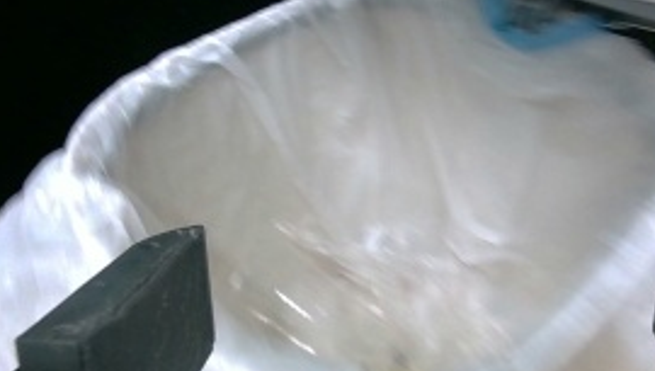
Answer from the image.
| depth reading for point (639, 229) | 5.6 in. |
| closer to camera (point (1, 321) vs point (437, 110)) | Point (1, 321). |
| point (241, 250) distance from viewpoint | 12.1 in. |
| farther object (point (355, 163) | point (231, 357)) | Point (355, 163). |
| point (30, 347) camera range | 2.5 in. |
